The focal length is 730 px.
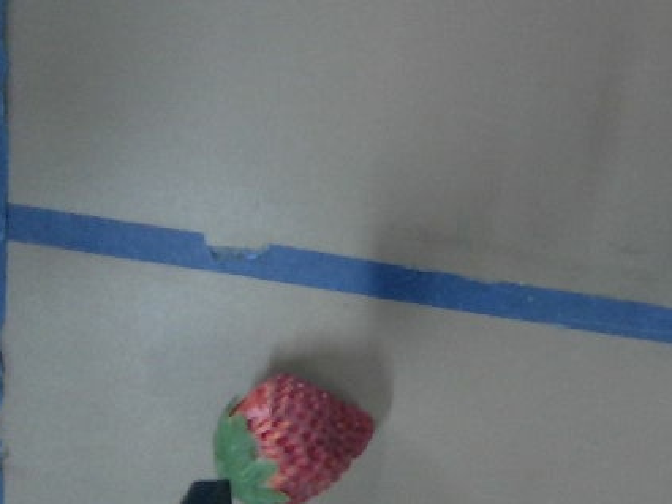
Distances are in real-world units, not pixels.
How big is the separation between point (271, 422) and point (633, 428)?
9.6 centimetres

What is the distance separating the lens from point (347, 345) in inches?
7.56

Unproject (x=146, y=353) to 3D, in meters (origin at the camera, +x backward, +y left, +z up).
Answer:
(-0.198, 0.049, -0.026)

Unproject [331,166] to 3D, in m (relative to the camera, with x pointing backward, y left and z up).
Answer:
(-0.177, 0.001, 0.021)

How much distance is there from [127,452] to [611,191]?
146 millimetres

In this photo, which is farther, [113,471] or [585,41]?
[113,471]

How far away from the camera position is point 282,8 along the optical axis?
16.7 centimetres

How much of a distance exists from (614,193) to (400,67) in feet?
0.196

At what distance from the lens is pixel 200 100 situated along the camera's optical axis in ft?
0.575

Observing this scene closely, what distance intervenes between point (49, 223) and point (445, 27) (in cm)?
10.8

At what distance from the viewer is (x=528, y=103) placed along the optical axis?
0.168 metres

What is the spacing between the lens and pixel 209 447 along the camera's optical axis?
8.08 inches

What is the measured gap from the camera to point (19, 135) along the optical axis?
7.17 inches

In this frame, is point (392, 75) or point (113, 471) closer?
point (392, 75)

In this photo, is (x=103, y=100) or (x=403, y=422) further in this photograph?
(x=403, y=422)

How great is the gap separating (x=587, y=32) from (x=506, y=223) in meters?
0.048

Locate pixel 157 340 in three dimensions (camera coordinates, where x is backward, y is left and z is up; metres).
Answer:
(-0.196, 0.046, -0.023)

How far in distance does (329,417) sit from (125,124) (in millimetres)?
85

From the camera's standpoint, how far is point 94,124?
0.179m

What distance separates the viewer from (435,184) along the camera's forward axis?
6.93 inches

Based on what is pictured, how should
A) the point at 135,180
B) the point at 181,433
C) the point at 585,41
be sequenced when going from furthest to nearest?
the point at 181,433, the point at 135,180, the point at 585,41

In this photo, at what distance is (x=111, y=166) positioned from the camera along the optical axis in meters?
0.182

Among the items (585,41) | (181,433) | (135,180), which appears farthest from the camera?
(181,433)
